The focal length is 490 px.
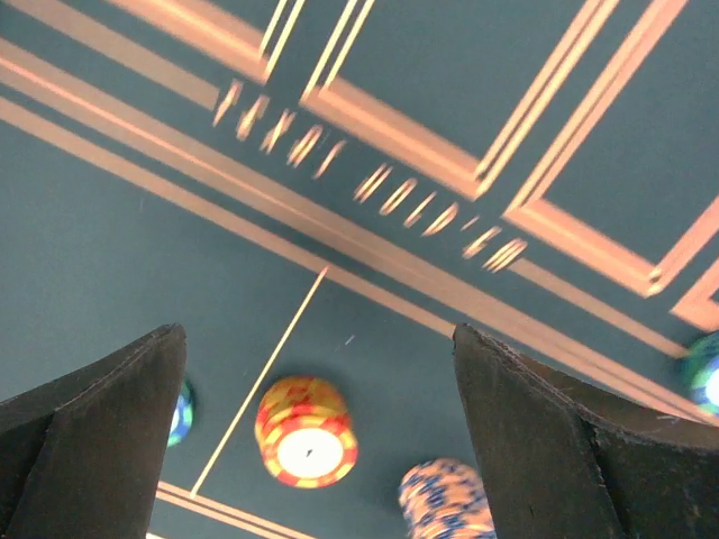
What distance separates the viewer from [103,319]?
20.6 cm

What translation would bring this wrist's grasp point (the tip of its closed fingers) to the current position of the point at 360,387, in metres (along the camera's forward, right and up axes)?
(0.082, 0.013, -0.027)

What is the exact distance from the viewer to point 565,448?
8.6 centimetres

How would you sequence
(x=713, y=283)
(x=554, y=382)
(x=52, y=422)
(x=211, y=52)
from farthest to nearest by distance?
(x=713, y=283), (x=211, y=52), (x=554, y=382), (x=52, y=422)

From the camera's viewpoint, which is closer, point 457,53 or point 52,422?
point 52,422

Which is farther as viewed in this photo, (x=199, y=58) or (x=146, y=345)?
(x=199, y=58)

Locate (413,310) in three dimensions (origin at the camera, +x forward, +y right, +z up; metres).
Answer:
(0.214, 0.023, -0.018)

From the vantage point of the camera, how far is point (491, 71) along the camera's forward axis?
0.580ft

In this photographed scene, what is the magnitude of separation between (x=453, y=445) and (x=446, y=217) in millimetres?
120

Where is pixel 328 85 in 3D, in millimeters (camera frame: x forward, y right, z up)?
(175, -11, 66)

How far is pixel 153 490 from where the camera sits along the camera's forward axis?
0.116m

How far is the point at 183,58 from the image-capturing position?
0.550 ft

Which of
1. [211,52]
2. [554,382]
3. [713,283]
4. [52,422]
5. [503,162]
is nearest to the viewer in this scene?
[52,422]

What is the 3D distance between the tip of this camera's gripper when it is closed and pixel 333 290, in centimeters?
6.3

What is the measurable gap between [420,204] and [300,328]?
2.92 inches

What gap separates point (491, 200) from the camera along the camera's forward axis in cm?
19.6

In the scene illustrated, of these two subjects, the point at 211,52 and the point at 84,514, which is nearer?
the point at 84,514

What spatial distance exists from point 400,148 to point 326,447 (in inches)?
5.02

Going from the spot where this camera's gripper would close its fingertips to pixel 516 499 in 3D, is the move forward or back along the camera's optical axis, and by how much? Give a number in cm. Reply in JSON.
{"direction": "back", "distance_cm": 4.1}

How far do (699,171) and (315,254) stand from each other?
15.2cm

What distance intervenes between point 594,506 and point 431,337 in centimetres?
14.3

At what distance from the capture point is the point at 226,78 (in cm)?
17.1

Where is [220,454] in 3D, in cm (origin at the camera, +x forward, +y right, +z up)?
(24.1, -7.0, -9.4)

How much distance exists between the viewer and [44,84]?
16.7cm

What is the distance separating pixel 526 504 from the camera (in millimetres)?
101

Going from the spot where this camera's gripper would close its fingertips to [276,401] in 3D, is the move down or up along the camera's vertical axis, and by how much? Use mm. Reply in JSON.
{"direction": "down", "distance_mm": 31}

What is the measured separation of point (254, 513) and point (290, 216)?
171 mm
